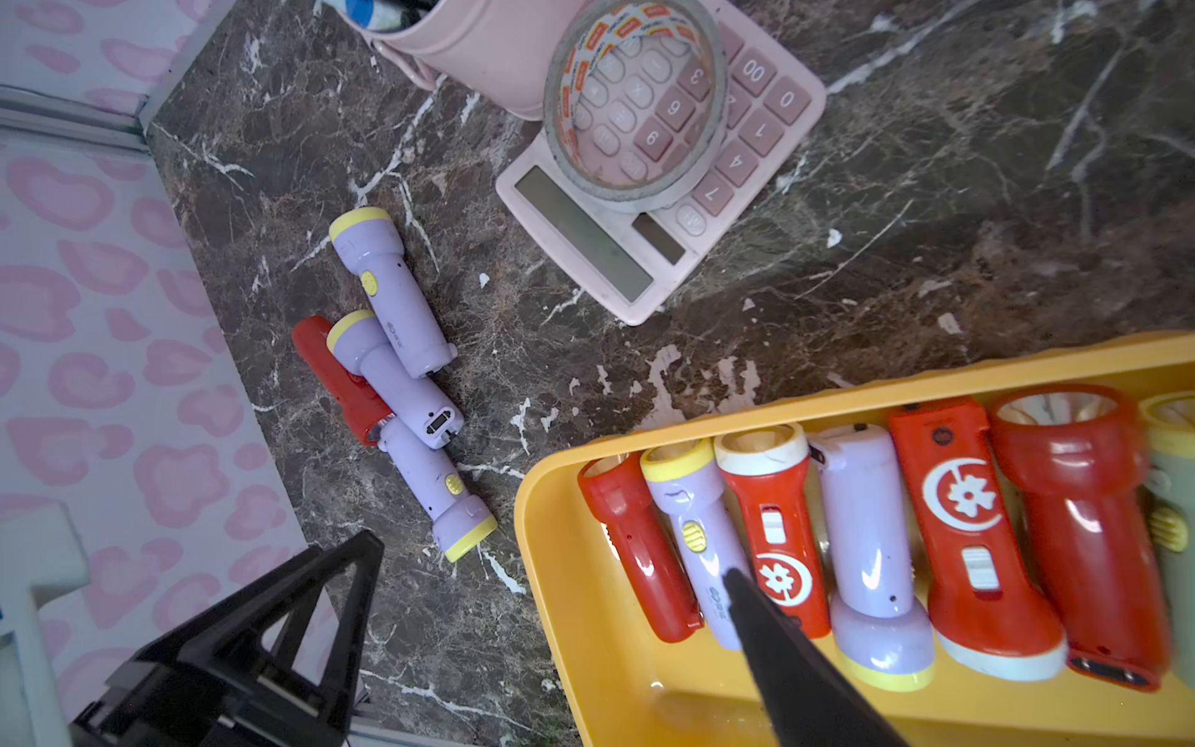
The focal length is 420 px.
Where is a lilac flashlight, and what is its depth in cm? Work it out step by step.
Position in the image: (358, 343)
Edges: (340, 320), (448, 441)
Apparent size = √((448 − 340)² + (441 − 320)²) = 162 px
Real size ≈ 13.0 cm
Depth = focal length × real size ÷ apparent size = 420 × 13.0 ÷ 162 = 33.7 cm
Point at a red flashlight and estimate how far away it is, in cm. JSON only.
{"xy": [1068, 431], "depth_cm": 17.1}
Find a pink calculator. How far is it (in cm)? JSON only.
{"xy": [628, 255], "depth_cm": 26.8}
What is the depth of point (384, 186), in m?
0.343
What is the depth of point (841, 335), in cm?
23.4
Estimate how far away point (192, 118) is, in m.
0.430
